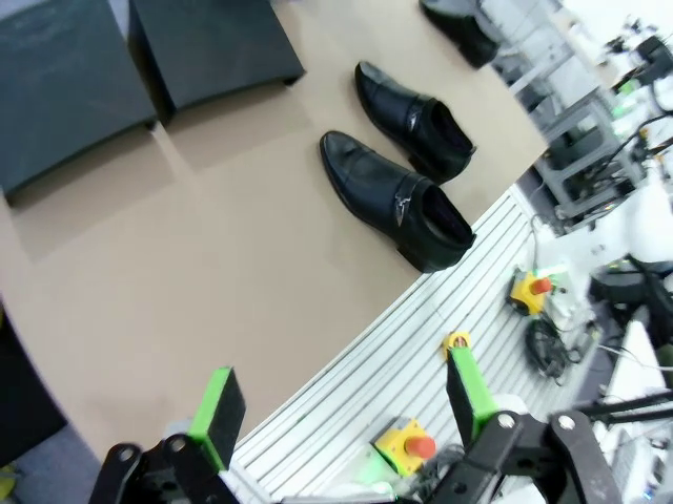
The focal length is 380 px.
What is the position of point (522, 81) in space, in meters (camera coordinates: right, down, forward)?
(1.262, -1.228, 2.237)

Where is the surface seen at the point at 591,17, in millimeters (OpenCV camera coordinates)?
(2334, -2240, 2452)

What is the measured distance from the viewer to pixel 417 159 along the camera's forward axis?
2.108 feet

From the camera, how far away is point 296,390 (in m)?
0.440

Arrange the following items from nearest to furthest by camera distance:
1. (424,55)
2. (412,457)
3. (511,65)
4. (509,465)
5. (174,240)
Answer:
(509,465) → (174,240) → (412,457) → (424,55) → (511,65)

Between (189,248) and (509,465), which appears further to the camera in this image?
(189,248)

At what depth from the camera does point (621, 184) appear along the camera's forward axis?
2.189m

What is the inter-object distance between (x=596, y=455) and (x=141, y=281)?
0.438m

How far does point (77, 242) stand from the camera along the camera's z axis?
0.373 m

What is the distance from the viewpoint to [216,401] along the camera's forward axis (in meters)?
0.118

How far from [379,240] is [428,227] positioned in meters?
0.081

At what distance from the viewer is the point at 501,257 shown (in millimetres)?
892

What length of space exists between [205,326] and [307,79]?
0.443m

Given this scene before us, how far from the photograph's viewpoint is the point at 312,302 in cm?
48.7

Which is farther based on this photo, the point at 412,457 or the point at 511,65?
the point at 511,65

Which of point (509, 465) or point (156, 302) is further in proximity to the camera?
point (156, 302)

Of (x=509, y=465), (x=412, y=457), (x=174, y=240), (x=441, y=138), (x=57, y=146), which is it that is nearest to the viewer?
(x=509, y=465)

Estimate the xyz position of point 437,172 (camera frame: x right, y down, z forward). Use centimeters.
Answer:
(16.8, -14.7, 62.8)

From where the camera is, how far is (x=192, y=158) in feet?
1.548

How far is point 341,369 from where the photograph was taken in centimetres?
62.8

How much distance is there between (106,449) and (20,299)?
19.3 cm

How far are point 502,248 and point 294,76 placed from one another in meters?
0.659

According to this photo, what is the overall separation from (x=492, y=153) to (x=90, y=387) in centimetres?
85.0
